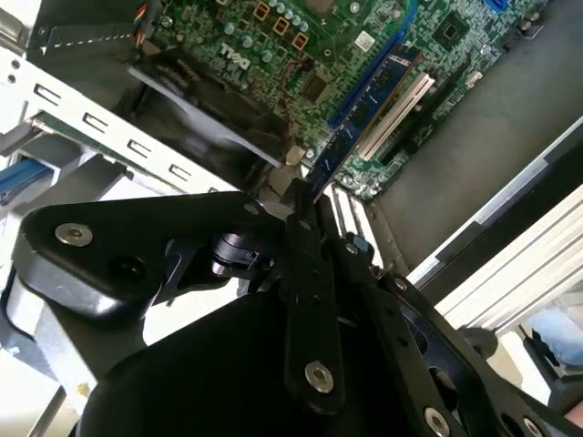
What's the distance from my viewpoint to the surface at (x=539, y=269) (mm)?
It's about 421 mm away.
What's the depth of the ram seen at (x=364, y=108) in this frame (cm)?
I'd estimate 15.1 cm.
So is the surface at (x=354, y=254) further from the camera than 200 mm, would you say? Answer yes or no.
no
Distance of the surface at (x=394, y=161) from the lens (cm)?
34.6 cm, roughly.
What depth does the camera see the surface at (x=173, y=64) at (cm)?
21.8 cm or so.
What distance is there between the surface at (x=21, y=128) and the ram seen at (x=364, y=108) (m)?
~0.235 m
